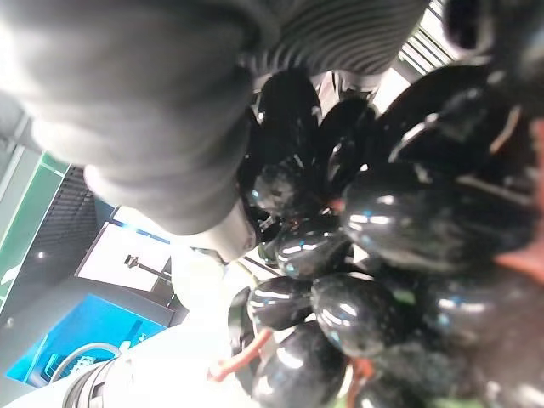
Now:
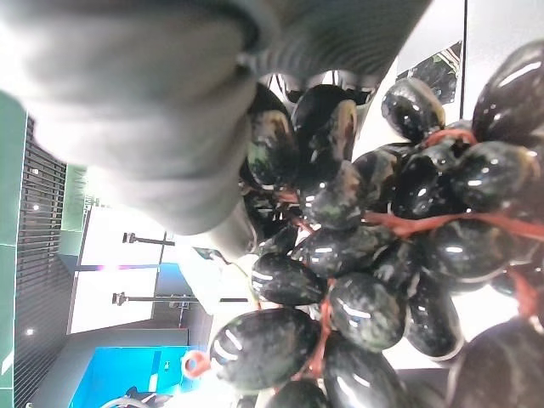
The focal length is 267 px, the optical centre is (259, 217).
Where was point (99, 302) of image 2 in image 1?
[113, 257]
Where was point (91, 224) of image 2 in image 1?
hidden
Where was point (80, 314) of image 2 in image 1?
[92, 261]
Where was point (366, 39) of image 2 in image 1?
on the gripper
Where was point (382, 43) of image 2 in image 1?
on the gripper
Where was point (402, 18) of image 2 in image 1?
on the gripper
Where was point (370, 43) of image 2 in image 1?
on the gripper
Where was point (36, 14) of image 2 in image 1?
on the gripper
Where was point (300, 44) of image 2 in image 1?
on the gripper
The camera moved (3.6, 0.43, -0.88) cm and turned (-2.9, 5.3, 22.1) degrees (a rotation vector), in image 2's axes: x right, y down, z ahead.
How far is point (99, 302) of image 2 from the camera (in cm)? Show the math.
In image 1: (113, 257)
Lens distortion: small
With the camera's turn undone = (113, 257) rotated by (2.9, -5.3, -22.1) degrees = (107, 304)
Shift in x = 107 - 99 = 8 px, too small to triangulate
Estimated depth ≈ 112.8 cm
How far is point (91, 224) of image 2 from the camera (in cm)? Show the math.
In image 1: hidden, so can't triangulate
Estimated depth ≈ 110.3 cm
